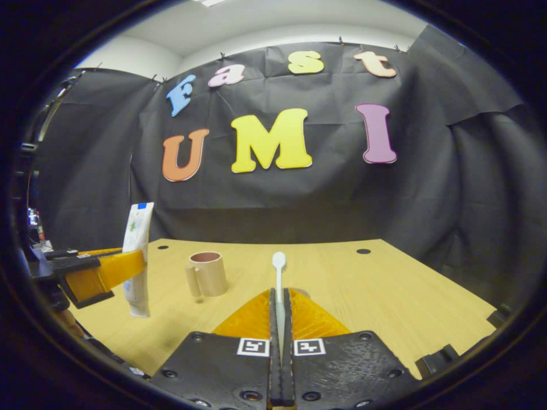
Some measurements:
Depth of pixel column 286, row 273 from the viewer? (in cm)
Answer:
49 centimetres
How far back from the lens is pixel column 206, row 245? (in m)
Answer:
0.81 metres
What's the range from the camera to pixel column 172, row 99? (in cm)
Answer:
89 centimetres
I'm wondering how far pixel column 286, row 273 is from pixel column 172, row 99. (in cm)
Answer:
133 centimetres
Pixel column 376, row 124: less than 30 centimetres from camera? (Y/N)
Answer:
N
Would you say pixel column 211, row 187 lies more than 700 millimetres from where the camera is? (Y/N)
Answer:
Y
